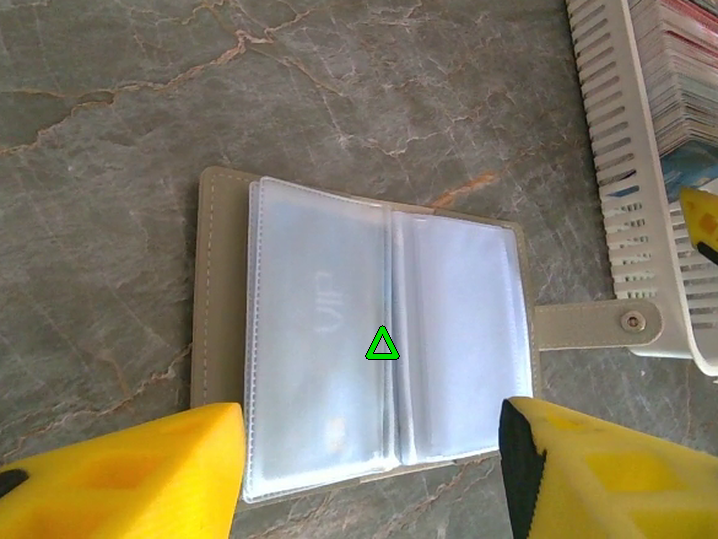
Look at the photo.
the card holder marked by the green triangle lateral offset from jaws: Right by 5 mm
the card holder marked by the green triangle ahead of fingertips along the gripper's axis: 73 mm
